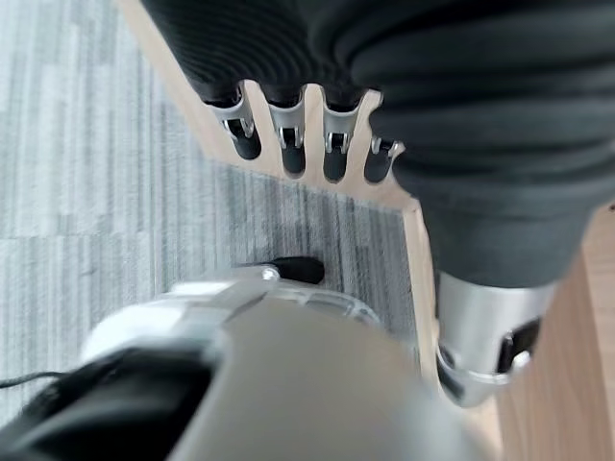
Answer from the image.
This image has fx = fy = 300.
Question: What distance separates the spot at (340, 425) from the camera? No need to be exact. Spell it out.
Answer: One hundred thirty-four millimetres

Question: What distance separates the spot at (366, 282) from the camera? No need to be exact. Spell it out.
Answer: Six hundred fourteen millimetres

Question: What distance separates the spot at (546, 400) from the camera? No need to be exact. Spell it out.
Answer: Five hundred forty-nine millimetres

